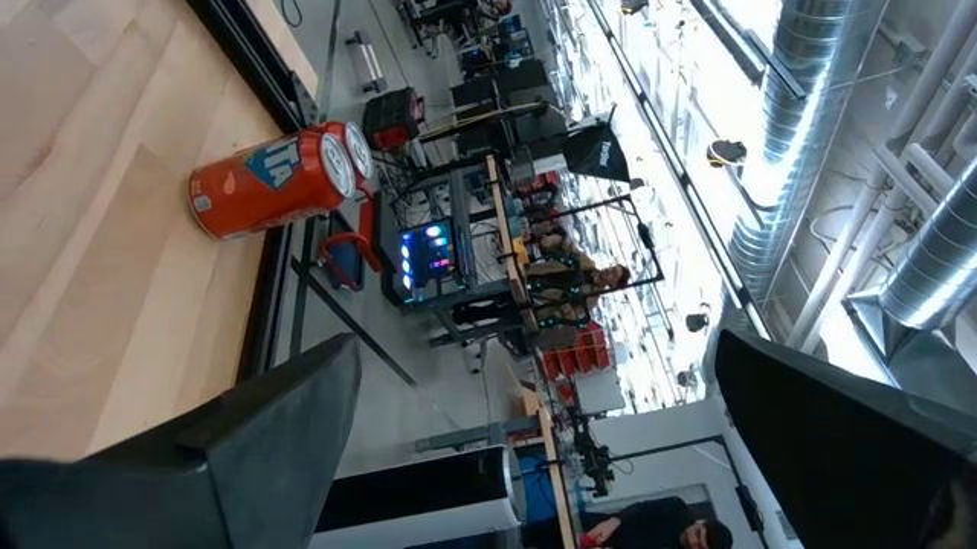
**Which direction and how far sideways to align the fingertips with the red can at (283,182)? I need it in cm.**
16.8 cm left

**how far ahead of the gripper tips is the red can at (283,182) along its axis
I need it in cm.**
about 29.3 cm

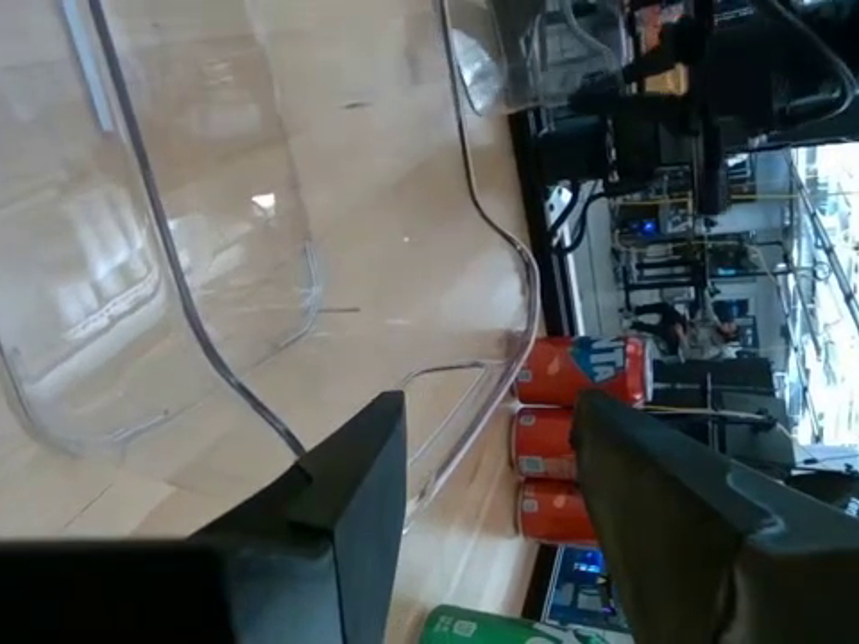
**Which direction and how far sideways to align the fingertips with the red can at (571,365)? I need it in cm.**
12.1 cm right

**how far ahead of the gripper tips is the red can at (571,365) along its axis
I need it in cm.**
about 37.5 cm

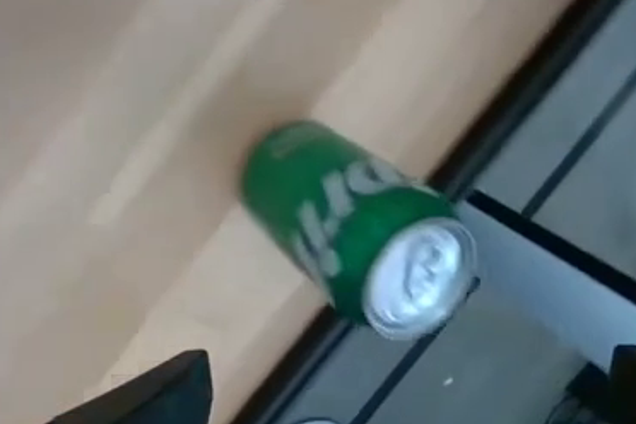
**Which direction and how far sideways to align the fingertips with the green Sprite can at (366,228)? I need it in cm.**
0.5 cm left

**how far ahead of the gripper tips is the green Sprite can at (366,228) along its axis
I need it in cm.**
about 11.0 cm

